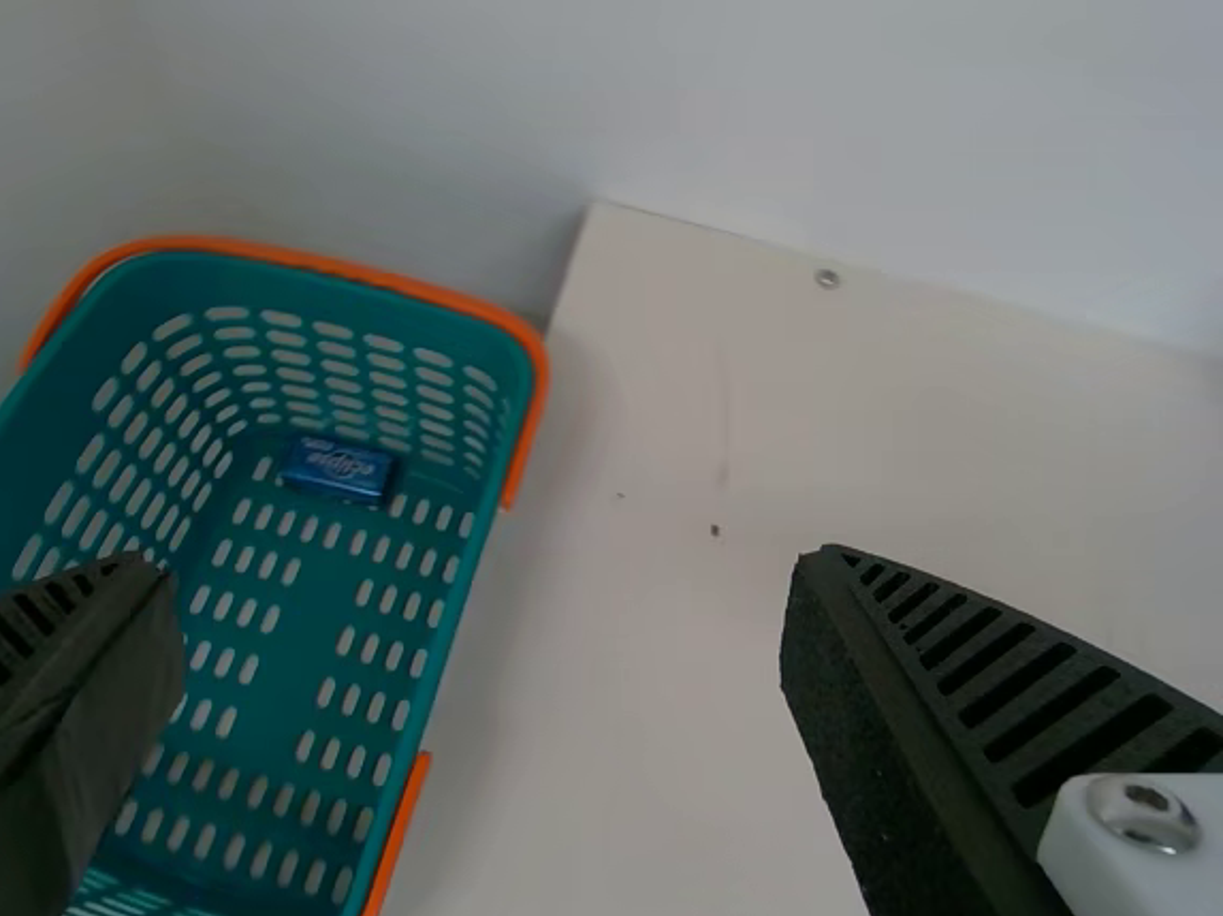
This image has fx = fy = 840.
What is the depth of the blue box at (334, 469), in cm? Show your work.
True size: about 8.0 cm
Edge pixels: (287, 459), (390, 481)
Size in pixels = sqrt((390 - 287)^2 + (481 - 459)^2) = 105 px
Depth = focal length * true size / size in pixels = 840 * 8.0 / 105 = 64.0 cm
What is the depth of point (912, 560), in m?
0.482
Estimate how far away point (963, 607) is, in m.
0.094
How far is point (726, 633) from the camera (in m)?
0.455
